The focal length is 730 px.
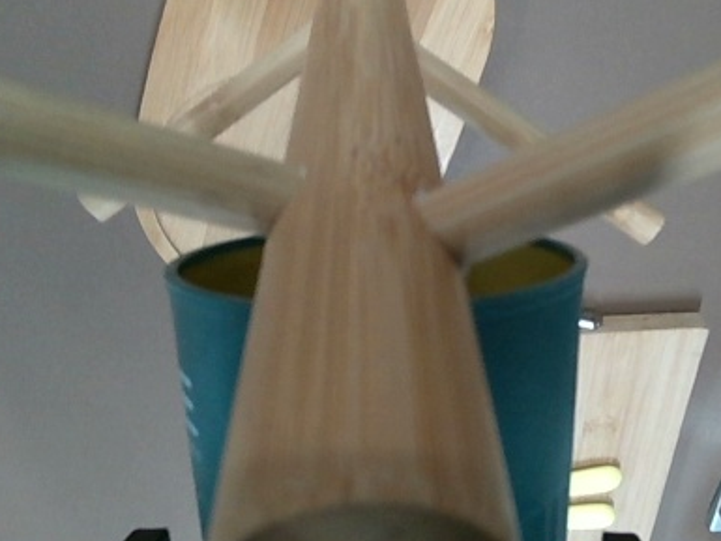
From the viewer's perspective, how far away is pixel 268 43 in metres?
0.311

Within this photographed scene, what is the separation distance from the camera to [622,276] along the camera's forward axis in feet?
1.259

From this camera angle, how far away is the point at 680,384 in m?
0.406

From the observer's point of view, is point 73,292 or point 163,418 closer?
point 73,292

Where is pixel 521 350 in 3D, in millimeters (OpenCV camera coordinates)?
(22, 11, 98)

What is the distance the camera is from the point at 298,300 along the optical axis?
0.068 metres

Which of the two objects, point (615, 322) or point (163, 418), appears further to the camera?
point (163, 418)

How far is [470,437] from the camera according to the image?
54 mm

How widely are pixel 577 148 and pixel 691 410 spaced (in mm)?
424

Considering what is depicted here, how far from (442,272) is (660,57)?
0.968ft

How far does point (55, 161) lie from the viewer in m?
0.075

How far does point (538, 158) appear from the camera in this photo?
74 mm

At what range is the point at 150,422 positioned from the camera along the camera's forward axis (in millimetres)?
440

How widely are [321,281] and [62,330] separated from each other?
0.369 m

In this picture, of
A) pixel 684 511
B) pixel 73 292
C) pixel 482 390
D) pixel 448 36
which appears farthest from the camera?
pixel 684 511

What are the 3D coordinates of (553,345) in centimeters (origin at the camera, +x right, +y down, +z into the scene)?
(2.7, 1.1, 10.1)

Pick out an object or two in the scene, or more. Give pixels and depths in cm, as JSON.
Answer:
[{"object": "cup", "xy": [530, 405], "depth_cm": 10.1}]

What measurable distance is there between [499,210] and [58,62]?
0.300 metres
